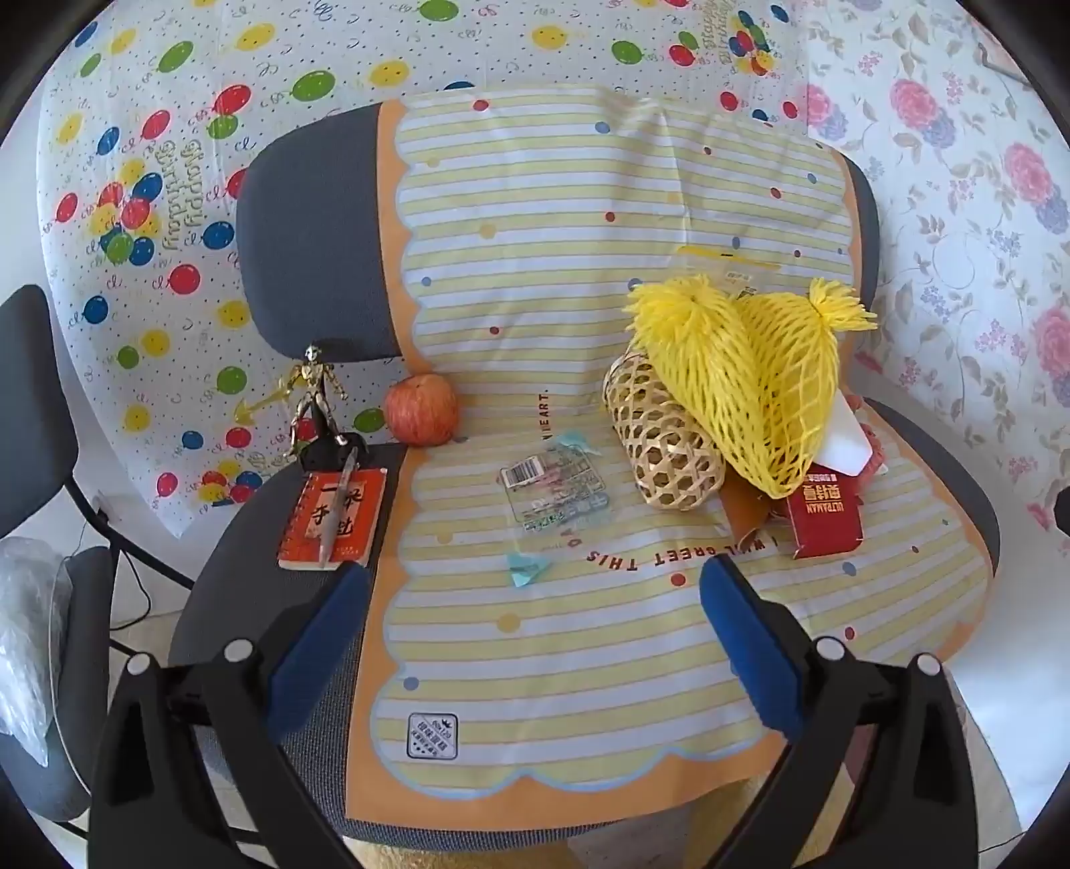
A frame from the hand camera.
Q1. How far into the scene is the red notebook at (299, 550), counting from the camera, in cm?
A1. 27.6 centimeters

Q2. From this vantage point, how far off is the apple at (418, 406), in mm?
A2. 369 millimeters

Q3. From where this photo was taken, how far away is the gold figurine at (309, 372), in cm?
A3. 35.1 centimeters

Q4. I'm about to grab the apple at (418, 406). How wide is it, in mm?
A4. 72 millimeters

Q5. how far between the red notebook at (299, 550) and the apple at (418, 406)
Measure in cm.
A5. 16.9 centimeters

